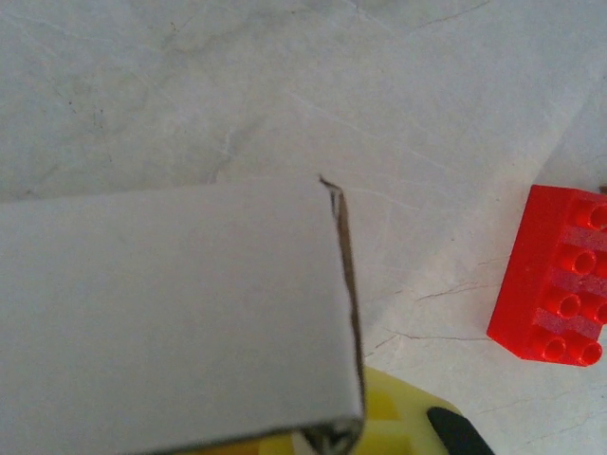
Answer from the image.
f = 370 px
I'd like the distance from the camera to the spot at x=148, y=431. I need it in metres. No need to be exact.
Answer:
0.05 metres
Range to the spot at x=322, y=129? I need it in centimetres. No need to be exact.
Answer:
13 centimetres
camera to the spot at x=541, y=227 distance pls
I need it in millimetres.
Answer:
136 millimetres
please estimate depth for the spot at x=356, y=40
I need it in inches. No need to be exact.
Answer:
5 inches
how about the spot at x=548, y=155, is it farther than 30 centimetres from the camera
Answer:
no
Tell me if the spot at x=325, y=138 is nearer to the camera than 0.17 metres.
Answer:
yes
